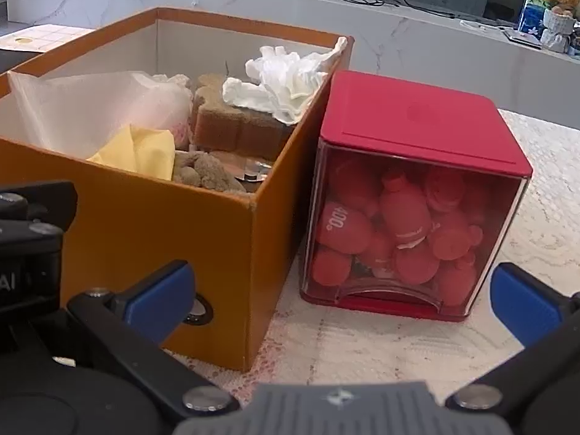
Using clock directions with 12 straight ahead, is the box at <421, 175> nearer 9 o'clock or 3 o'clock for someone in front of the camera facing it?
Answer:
9 o'clock
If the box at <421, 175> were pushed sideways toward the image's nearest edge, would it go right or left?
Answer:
right
